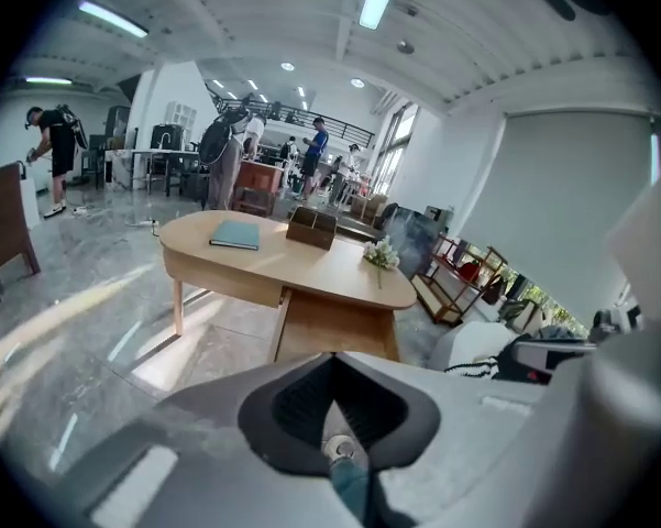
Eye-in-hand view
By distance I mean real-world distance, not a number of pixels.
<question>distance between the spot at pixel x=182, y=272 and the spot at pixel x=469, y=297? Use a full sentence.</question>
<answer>The actual distance between the spot at pixel x=182, y=272 and the spot at pixel x=469, y=297 is close to 1916 mm.</answer>
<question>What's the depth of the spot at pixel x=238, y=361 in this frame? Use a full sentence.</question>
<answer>The distance between the lens and the spot at pixel x=238, y=361 is 557 mm.</answer>
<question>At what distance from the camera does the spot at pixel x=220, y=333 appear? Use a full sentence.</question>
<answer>The camera depth at the spot at pixel x=220, y=333 is 629 mm.</answer>
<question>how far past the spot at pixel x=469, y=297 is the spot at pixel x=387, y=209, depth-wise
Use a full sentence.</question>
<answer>From the viewpoint, the spot at pixel x=387, y=209 is farther than the spot at pixel x=469, y=297 by approximately 1563 mm.</answer>
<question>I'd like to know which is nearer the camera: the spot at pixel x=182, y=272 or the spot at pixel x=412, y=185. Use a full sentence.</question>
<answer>Of the spot at pixel x=182, y=272 and the spot at pixel x=412, y=185, the camera is closer to the spot at pixel x=182, y=272.</answer>
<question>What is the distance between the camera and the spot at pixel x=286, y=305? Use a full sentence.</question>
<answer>The photo places the spot at pixel x=286, y=305 at a depth of 402 mm.</answer>
